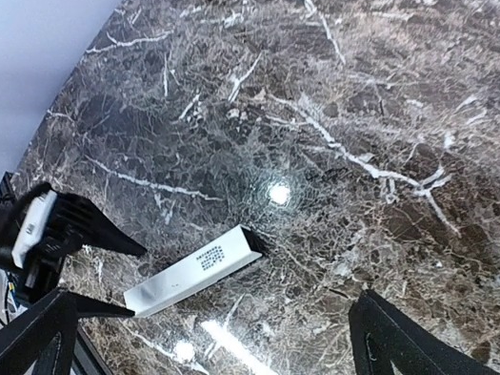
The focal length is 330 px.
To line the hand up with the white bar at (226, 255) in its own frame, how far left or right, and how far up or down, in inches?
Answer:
0.4 right / 4.3 down
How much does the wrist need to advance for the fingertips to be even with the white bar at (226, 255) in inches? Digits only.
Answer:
5.5
